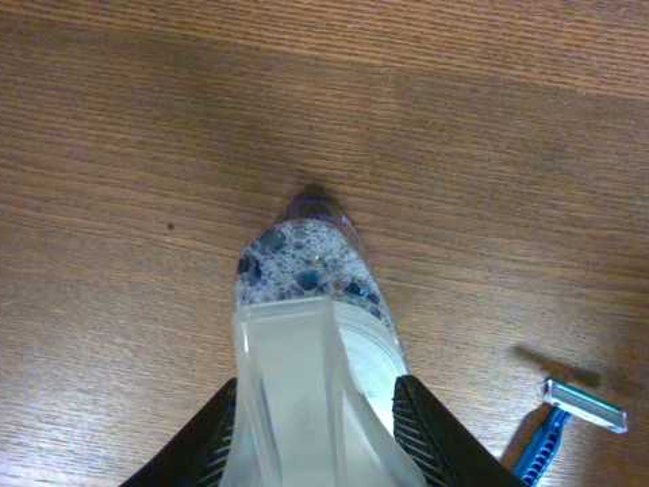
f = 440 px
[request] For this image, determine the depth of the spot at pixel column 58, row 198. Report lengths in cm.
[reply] 23.0 cm
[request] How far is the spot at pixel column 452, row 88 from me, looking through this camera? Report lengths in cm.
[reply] 20.9 cm
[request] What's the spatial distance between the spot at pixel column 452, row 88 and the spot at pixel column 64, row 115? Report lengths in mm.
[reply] 194 mm
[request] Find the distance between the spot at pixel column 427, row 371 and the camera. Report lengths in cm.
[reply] 23.2 cm
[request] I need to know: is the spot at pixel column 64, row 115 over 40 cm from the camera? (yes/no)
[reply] no
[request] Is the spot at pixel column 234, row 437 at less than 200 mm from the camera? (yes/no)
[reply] yes
